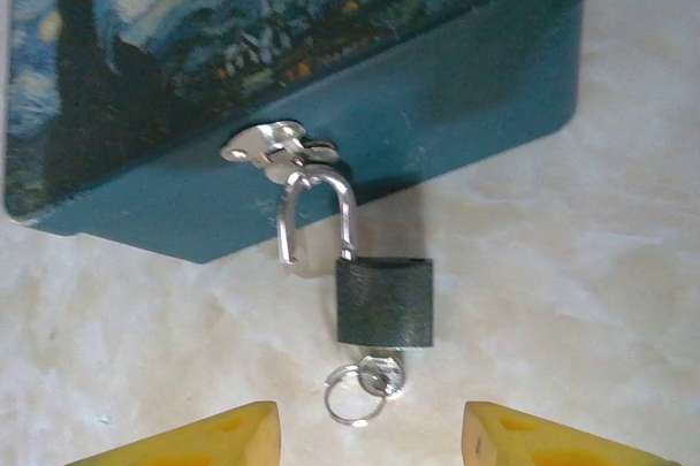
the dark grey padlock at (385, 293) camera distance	5.6 inches.
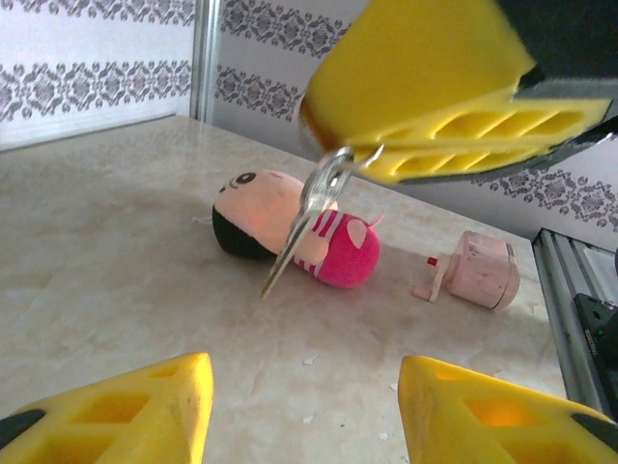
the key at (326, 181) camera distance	3.2 inches.
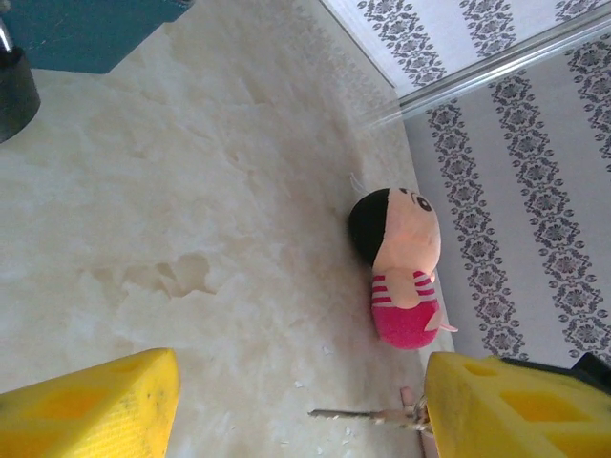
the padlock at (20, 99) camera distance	6.2 inches.
